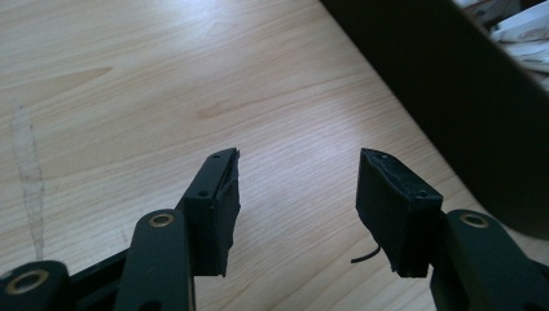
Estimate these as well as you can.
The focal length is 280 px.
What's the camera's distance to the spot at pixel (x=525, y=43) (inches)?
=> approx. 6.6 inches
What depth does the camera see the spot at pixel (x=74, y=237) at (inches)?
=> approx. 5.2 inches
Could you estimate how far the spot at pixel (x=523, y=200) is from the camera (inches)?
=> approx. 5.2 inches
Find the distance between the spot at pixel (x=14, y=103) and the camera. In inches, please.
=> approx. 6.1 inches
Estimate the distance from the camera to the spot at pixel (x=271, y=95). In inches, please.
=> approx. 6.8 inches
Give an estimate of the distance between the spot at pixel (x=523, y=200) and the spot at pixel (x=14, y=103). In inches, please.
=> approx. 10.5 inches
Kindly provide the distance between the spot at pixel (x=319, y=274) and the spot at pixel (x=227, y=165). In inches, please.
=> approx. 3.1 inches
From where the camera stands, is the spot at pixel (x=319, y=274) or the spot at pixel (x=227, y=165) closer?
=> the spot at pixel (x=227, y=165)
